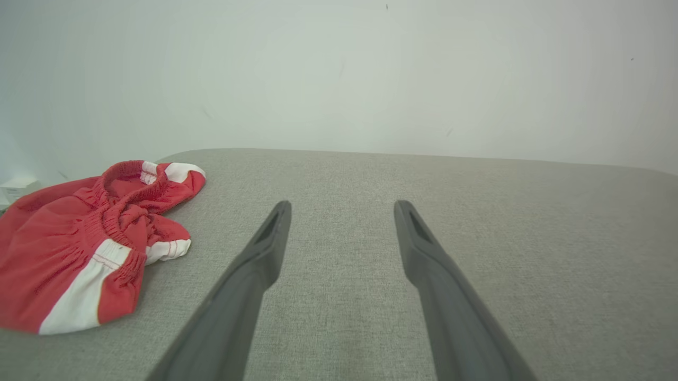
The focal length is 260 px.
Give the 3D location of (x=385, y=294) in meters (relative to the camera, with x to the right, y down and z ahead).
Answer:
(0.036, 0.075, 0.204)

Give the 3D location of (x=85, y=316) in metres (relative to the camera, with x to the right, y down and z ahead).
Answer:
(-0.176, 0.079, 0.164)

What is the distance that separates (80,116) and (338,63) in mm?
657

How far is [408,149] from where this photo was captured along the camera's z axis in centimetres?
63.6

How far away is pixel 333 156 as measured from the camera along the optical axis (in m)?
0.437

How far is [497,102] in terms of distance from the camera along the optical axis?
1.893 feet

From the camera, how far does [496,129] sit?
60.9 centimetres

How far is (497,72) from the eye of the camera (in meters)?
0.546

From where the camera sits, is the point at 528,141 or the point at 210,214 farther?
the point at 528,141

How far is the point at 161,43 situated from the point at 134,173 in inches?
15.92

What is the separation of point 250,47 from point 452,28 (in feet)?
1.375

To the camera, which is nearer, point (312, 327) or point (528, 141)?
point (312, 327)

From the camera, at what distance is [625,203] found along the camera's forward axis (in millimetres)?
325

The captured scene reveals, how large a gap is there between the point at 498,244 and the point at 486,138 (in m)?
0.465

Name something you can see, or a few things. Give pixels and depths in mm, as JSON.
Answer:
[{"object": "garment", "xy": [79, 243], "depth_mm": 191}]

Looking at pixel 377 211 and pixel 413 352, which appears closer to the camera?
pixel 413 352

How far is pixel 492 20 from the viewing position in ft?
1.630

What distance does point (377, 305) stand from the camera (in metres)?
0.197
